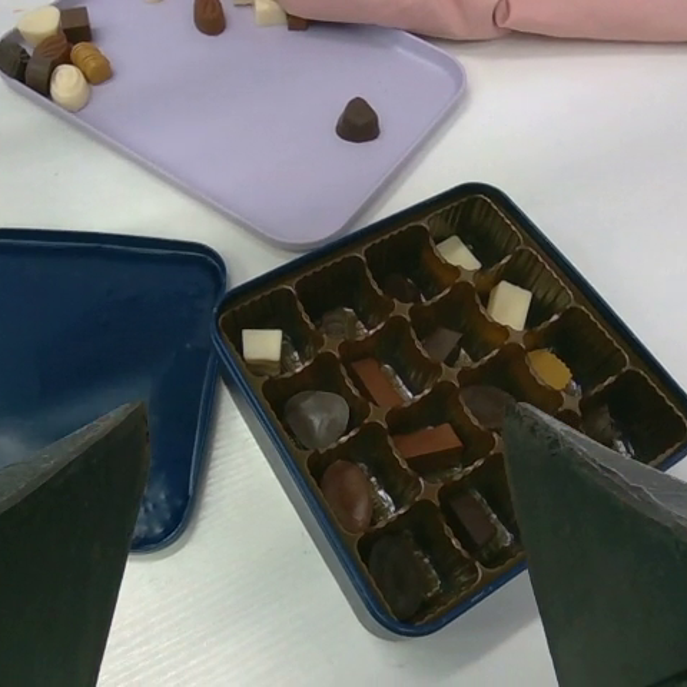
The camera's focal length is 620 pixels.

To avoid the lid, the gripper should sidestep right.
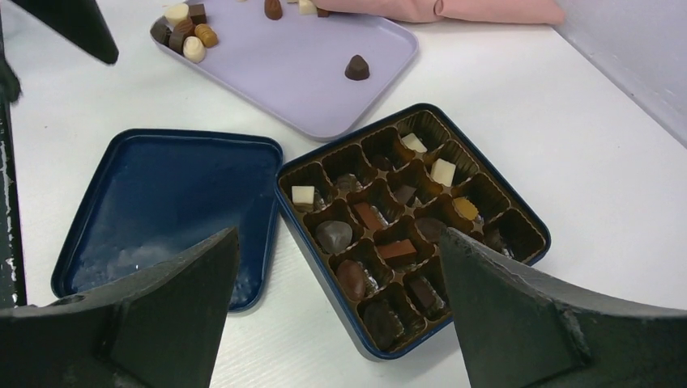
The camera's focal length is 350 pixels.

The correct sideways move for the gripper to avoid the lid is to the right.
